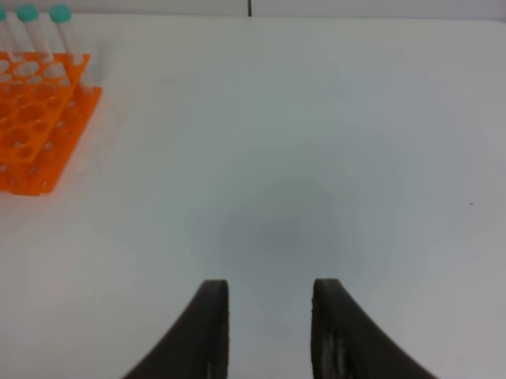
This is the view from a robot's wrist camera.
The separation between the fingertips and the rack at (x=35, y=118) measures 15.8 inches.
